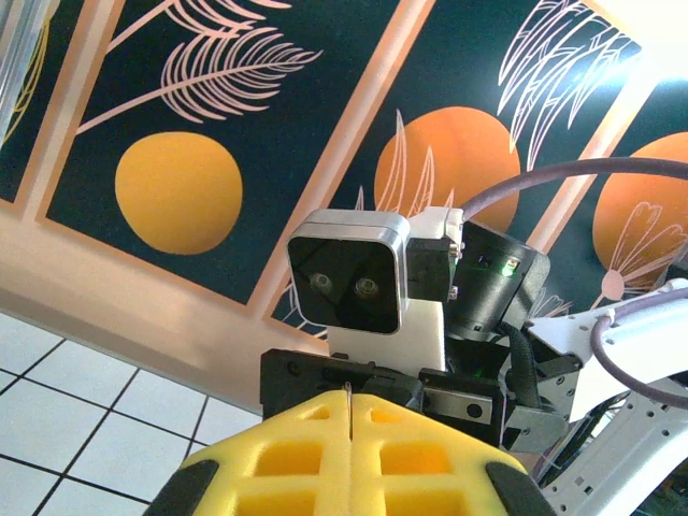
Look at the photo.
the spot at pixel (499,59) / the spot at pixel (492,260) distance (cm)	49.1
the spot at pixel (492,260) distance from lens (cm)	22.1
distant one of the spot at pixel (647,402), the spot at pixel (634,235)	spot at pixel (634,235)
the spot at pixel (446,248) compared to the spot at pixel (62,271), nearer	spot at pixel (446,248)
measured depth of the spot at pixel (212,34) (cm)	55.4
